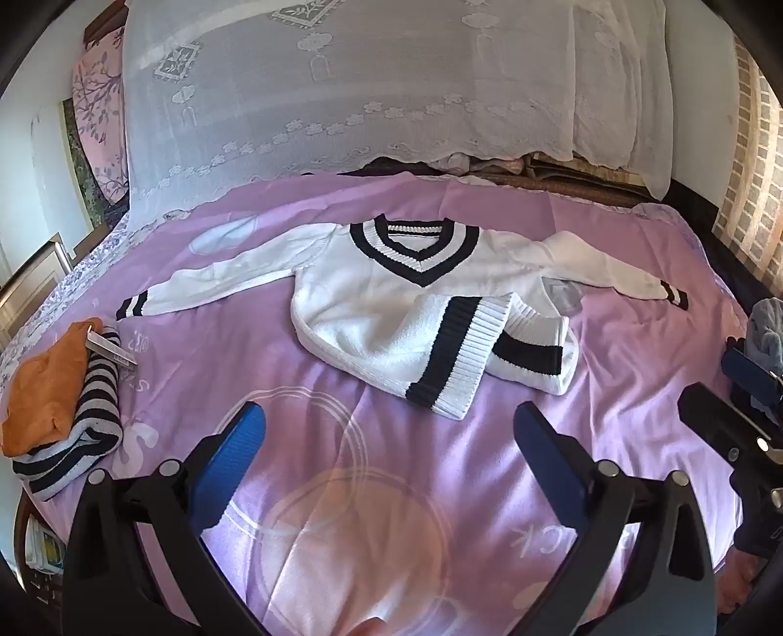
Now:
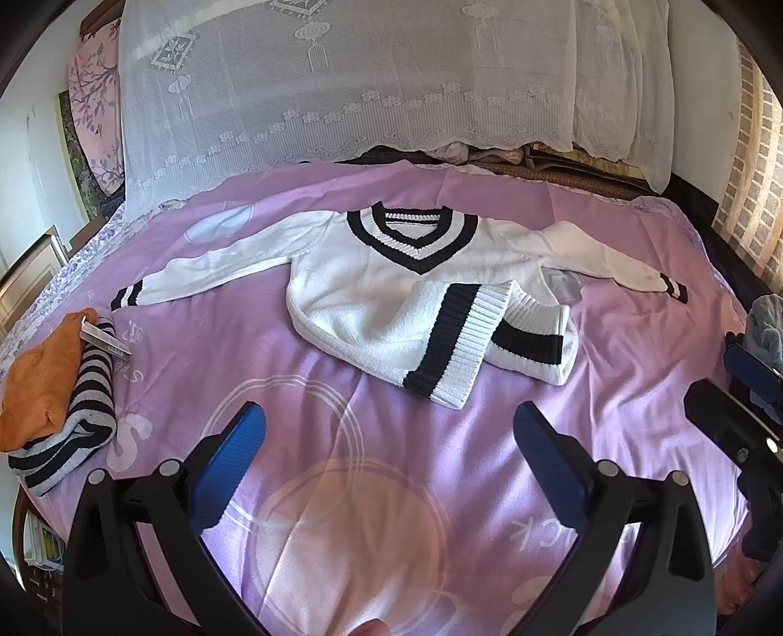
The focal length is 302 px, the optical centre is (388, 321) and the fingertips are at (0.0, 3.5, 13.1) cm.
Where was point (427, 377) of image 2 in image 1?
[430, 389]
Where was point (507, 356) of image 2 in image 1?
[508, 368]
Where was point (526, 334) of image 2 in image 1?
[527, 346]
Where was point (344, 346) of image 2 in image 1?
[348, 358]
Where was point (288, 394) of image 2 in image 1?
[293, 405]
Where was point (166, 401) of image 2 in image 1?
[172, 411]
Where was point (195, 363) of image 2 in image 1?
[200, 373]
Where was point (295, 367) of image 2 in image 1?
[299, 378]
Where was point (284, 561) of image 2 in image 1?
[288, 568]
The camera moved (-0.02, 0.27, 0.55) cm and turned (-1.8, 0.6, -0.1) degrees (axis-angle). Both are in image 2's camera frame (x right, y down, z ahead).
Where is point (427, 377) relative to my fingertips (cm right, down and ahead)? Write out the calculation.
In image 1: (430, 389)
Lens distortion: small
Without the rotation = (430, 389) rotated by (1.8, -0.6, 0.1) degrees = (426, 379)
Disparity in y = 379 - 377 = 2 px, too small to triangulate
Depth ~ 24.8 cm
Right of the camera = (x - centre x) * depth / focal length = (427 - 388) * 24.8 / 302 = 3.2 cm
Down from the camera = (y - centre y) * depth / focal length = (377 - 321) * 24.8 / 302 = 4.6 cm
From the fingertips = (right, down, depth) - fingertips = (3.2, 4.6, 24.8) - (0.0, 3.5, 13.1) = (3.2, 1.1, 11.7) cm
Between the fingers? no
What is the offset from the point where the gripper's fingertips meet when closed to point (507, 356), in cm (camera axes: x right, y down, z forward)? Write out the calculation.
In image 1: (508, 368)
Lens distortion: small
Without the rotation = (508, 368) rotated by (1.8, -0.6, 0.1) degrees = (504, 358)
Disparity in x = 504 - 507 = -3 px, too small to triangulate
Depth ~ 26.4 cm
Right of the camera ~ 11.0 cm
Down from the camera ~ 3.3 cm
From the fingertips = (right, down, depth) - fingertips = (11.0, 3.3, 26.4) - (0.0, 3.5, 13.1) = (11.0, -0.2, 13.3) cm
Between the fingers? no
